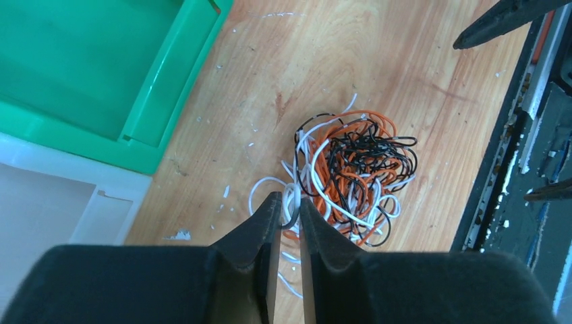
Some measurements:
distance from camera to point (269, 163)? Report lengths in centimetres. 21.8cm
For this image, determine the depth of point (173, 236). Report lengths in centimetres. 19.7cm
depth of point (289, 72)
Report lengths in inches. 8.8in
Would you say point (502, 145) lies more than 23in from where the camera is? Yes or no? no
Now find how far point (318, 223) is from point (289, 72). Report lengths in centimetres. 15.1cm
